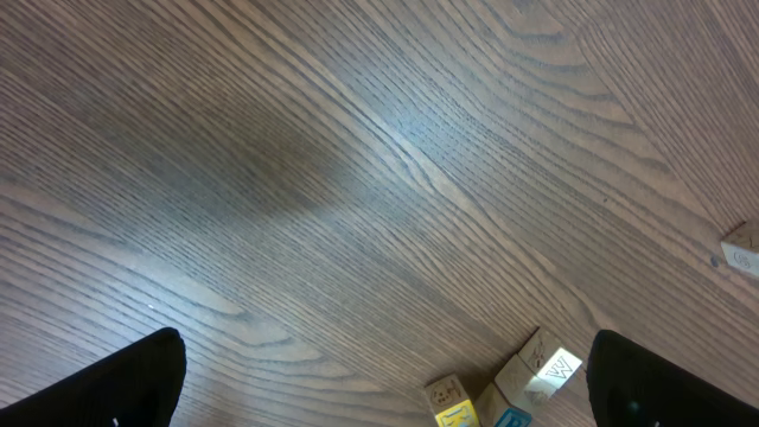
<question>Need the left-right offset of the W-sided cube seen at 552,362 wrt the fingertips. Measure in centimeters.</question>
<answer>Right: 13.4 centimeters</answer>
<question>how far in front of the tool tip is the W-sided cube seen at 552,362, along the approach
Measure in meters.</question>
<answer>~0.149 meters</answer>
